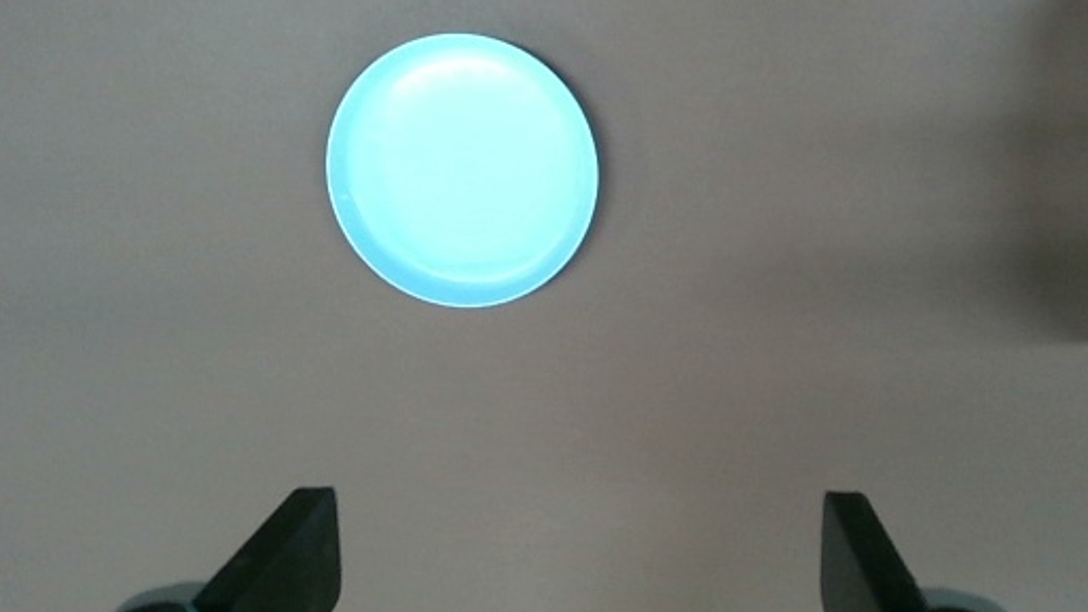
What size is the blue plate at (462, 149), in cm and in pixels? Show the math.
Physical size ~ 18.4 cm
Opposite edges: (462, 34), (462, 306)
Apparent size = 306 - 34 = 272 px
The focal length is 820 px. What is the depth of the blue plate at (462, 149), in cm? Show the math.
Distance = focal length * physical size / apparent size = 820 * 18.4 / 272 = 55.5 cm
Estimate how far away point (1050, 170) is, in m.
0.543
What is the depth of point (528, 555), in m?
0.626
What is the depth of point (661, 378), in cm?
59.0
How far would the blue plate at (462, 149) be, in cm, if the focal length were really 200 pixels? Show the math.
Distance = focal length * physical size / apparent size = 200 * 18.4 / 272 = 13.5 cm
